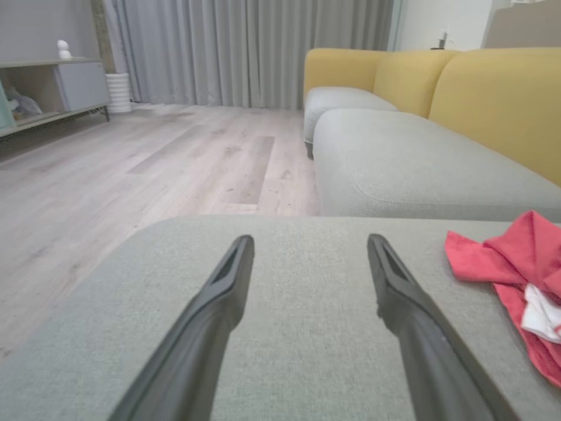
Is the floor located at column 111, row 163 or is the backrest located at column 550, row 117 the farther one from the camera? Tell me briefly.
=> The floor is the more distant one.
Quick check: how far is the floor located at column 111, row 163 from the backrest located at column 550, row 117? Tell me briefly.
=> It's about 6.6 ft.
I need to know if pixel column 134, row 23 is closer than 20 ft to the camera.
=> yes
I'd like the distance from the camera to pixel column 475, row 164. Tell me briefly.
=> Roughly 2.2 ft.
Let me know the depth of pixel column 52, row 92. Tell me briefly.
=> About 7.0 ft from the camera.
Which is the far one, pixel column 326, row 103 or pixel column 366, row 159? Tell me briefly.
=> Looks like pixel column 326, row 103.
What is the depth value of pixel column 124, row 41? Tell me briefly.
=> About 11.1 ft.
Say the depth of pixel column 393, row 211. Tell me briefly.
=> It's 1.9 ft away.
